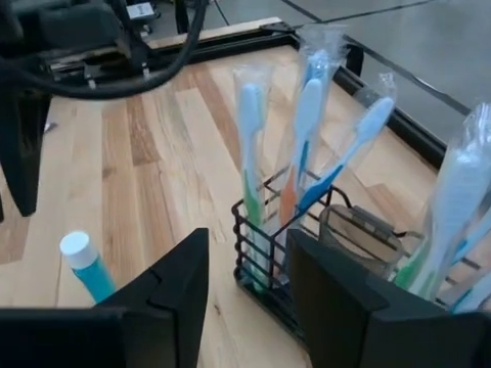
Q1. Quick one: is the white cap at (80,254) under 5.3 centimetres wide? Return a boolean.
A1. true

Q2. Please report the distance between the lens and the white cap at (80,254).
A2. 250 millimetres.

